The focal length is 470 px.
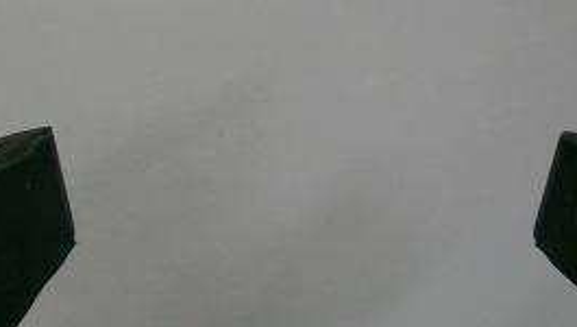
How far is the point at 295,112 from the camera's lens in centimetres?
20.3

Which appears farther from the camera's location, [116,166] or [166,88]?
[166,88]

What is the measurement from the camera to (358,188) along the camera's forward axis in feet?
0.608

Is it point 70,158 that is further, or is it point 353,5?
point 353,5

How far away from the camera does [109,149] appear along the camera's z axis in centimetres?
18.4

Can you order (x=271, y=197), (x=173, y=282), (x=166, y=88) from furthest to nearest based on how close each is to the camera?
1. (x=166, y=88)
2. (x=271, y=197)
3. (x=173, y=282)

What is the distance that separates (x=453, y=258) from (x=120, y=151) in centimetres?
13.3

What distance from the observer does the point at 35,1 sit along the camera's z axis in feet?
0.742

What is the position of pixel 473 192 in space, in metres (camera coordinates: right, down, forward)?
(0.073, 0.012, 0.189)

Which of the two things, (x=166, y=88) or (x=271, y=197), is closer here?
(x=271, y=197)

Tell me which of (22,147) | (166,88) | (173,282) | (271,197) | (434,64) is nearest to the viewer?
(22,147)

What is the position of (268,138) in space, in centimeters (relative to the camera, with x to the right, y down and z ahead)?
(-0.8, -1.0, 19.5)

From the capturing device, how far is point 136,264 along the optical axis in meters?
0.160

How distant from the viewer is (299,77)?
21.4 centimetres

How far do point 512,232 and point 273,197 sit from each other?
92mm

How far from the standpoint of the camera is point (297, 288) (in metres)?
0.160

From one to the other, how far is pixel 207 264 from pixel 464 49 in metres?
0.162

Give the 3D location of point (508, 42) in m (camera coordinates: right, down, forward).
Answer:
(0.108, -0.059, 0.238)

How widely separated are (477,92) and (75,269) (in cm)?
18.3

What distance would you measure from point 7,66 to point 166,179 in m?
0.092

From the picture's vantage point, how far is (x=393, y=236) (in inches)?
6.90

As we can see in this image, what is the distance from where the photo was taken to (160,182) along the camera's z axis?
179 mm

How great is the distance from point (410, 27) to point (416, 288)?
0.441 ft
